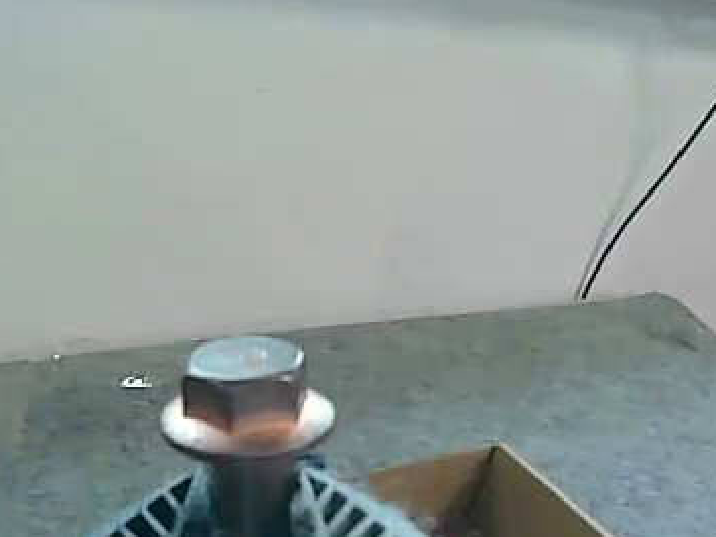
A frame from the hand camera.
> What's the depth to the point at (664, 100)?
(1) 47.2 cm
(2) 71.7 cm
2
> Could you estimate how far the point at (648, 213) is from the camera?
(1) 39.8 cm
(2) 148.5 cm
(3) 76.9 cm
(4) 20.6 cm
3
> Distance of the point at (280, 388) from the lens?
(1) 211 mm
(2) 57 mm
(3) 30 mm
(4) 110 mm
4
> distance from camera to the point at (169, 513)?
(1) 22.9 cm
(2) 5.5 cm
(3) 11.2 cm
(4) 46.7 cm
3
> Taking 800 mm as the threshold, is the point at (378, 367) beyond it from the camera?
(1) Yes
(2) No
2
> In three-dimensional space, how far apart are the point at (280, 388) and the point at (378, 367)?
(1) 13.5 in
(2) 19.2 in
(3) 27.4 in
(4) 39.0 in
2
